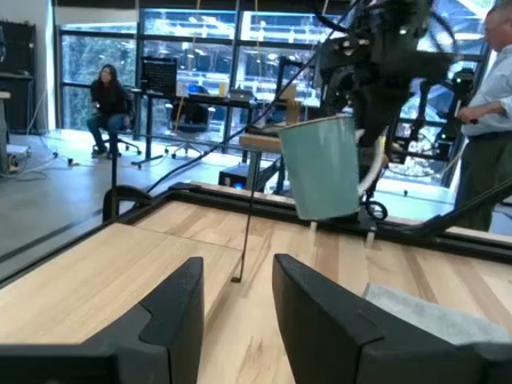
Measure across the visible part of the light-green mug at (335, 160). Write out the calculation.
True size ≈ 12.2 cm
Edge pixels: (326, 118), (347, 214)
Size in the image = sqrt((347 - 326)^2 + (214 - 118)^2) = 98 px
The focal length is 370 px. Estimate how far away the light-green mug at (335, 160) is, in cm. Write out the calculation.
Depth = focal length * true size / size in the image = 370 * 12.2 / 98 = 46.1 cm
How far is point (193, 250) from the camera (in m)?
0.503
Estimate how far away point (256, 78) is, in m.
4.301
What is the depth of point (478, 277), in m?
0.597
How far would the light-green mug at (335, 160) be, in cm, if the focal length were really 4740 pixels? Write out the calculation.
Depth = focal length * true size / size in the image = 4740 * 12.2 / 98 = 590.1 cm
